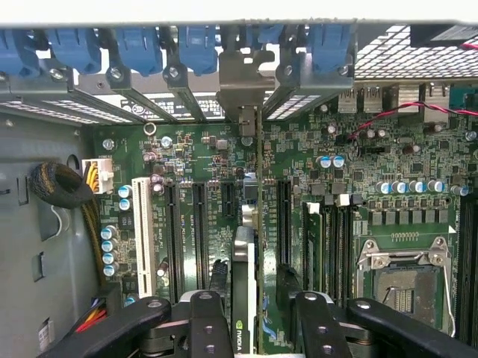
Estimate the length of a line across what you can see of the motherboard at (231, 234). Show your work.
Actual size ≈ 27.0 cm
Edges: (106, 248), (459, 211)
Size in pixels = √((459 - 106)² + (248 - 211)²) = 355 px
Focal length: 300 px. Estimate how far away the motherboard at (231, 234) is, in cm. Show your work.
Depth = focal length × actual size / size in pixels = 300 × 27.0 / 355 = 22.8 cm
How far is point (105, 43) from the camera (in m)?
0.098
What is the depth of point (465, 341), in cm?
23.6
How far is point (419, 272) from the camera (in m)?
0.229
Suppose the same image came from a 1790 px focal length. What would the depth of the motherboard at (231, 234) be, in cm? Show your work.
Depth = focal length × actual size / size in pixels = 1790 × 27.0 / 355 = 136.1 cm
